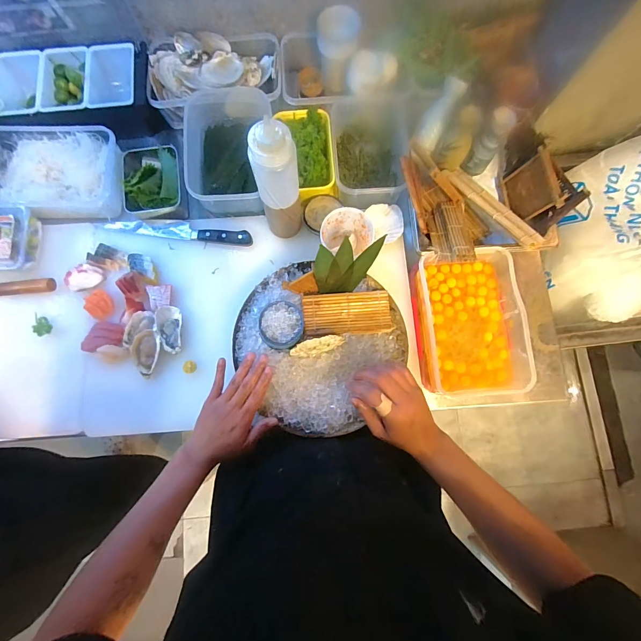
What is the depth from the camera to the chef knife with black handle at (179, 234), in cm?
62.5
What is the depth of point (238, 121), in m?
0.592
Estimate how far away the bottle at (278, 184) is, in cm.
51.9
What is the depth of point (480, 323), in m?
0.548
